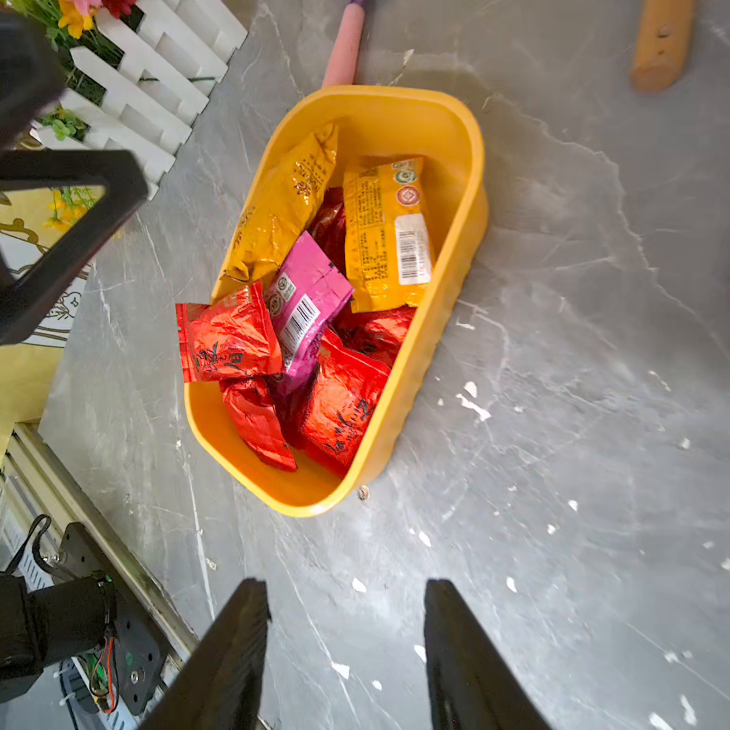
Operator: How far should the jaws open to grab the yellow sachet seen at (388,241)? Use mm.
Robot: 49
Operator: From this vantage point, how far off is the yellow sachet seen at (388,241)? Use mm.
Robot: 247
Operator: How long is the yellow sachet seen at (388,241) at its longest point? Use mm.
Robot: 91
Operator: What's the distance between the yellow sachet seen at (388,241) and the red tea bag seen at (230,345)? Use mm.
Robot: 115
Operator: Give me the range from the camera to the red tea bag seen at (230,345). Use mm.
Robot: 261
